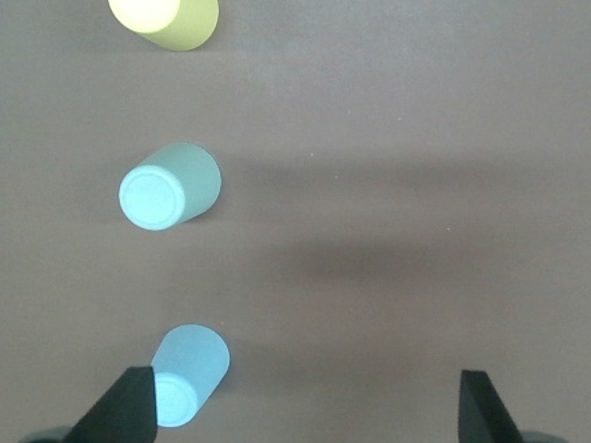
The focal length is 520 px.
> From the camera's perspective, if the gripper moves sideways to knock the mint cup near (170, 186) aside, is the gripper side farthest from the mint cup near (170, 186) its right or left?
right
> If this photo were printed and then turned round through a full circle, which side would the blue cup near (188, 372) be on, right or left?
left
